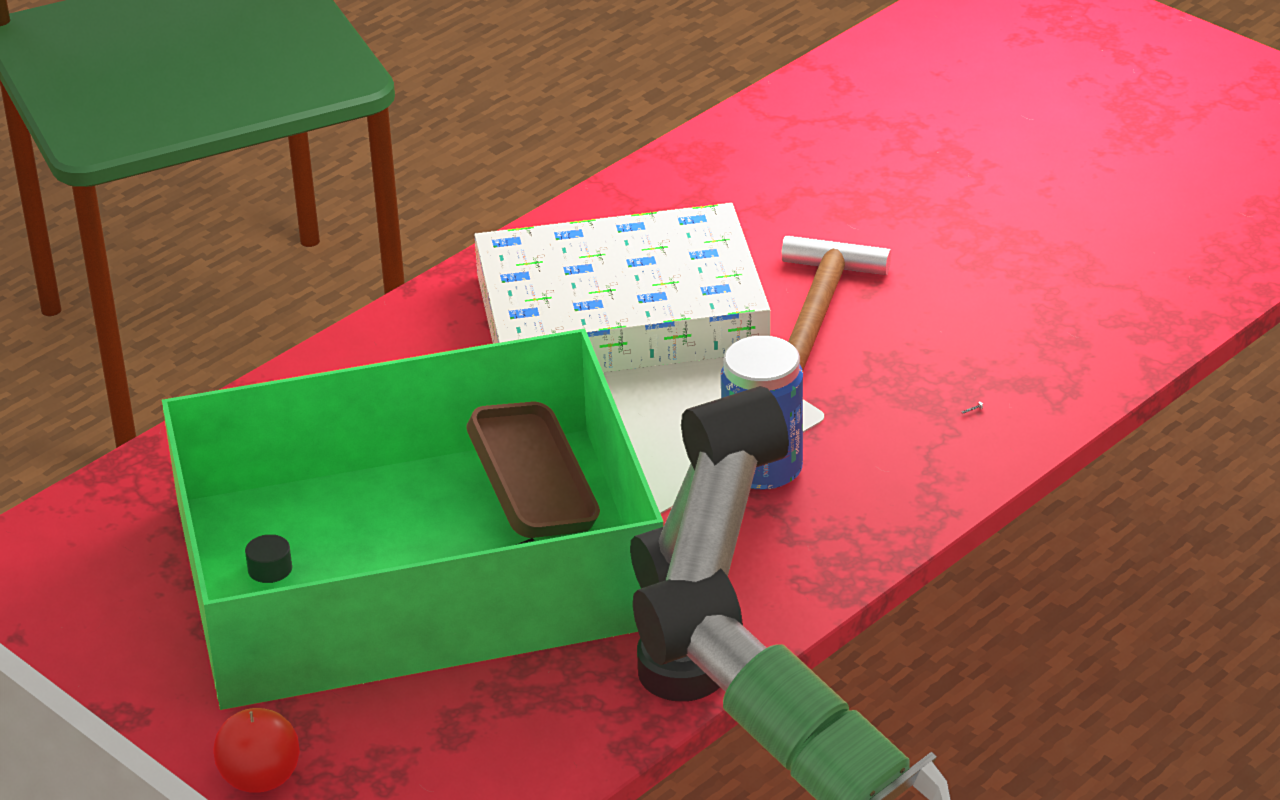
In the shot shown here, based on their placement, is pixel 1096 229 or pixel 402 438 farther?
pixel 1096 229

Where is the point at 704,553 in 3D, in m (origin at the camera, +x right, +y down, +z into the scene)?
(0.049, 0.117, 2.324)

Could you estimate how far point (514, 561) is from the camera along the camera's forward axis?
263.0 centimetres

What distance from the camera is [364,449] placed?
2893 millimetres

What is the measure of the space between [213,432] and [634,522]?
40.6cm

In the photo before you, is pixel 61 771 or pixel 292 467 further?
pixel 292 467

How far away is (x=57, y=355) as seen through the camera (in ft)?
13.639

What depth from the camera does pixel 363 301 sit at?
423.7 cm

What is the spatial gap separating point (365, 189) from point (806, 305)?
5.014ft

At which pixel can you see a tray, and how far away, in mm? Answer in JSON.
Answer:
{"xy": [532, 469], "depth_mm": 2833}

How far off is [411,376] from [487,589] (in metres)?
0.296

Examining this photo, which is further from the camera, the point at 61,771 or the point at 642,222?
the point at 642,222

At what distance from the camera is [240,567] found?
2.796 metres

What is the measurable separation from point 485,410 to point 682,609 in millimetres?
591

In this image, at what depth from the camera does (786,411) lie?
9.230 ft

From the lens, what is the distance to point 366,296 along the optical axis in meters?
4.247

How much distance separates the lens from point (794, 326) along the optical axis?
304.3 centimetres

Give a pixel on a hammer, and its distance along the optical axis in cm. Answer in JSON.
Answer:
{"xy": [826, 280], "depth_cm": 309.6}

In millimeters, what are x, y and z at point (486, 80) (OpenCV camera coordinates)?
(-236, -492, 4703)
